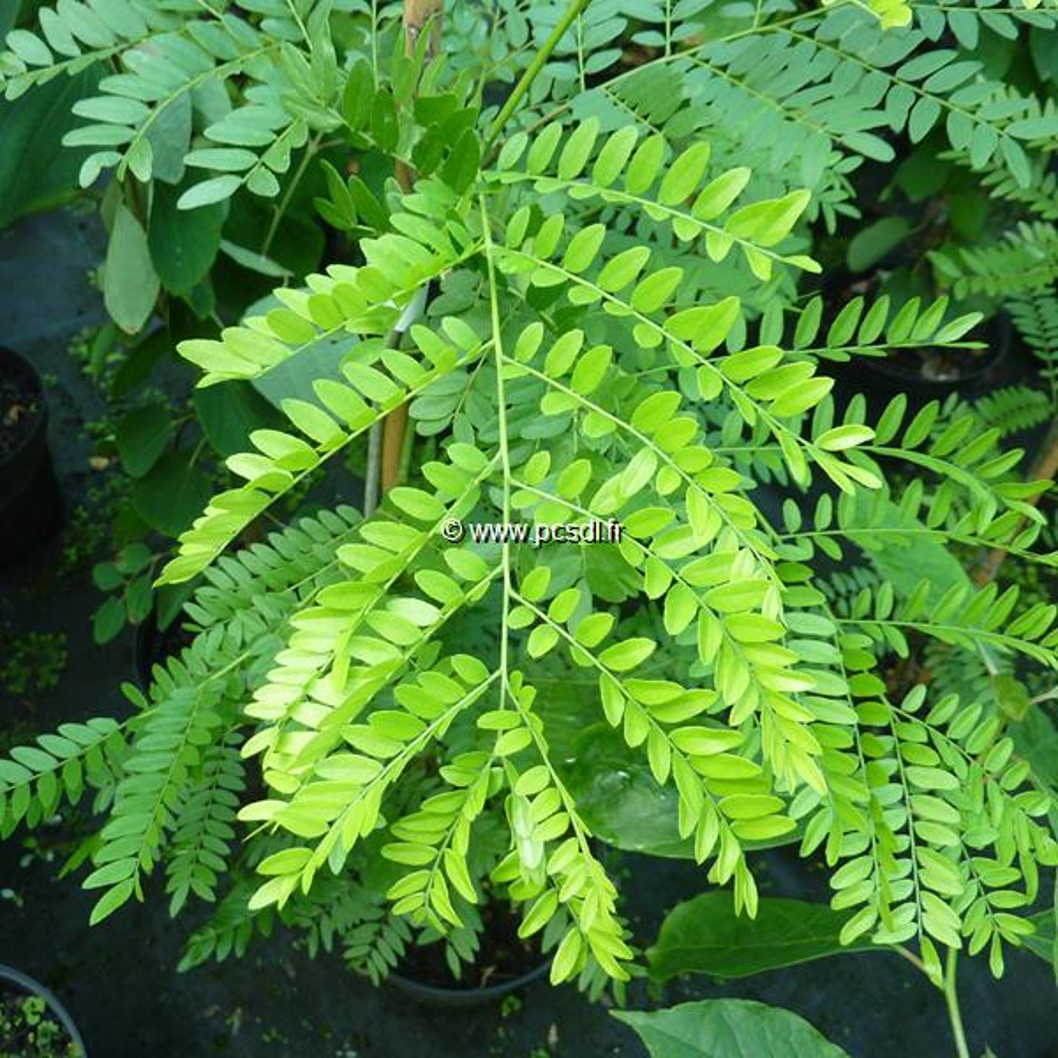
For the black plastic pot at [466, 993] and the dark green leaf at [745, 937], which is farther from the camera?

the black plastic pot

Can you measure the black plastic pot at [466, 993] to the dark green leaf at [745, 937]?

approx. 0.519 meters

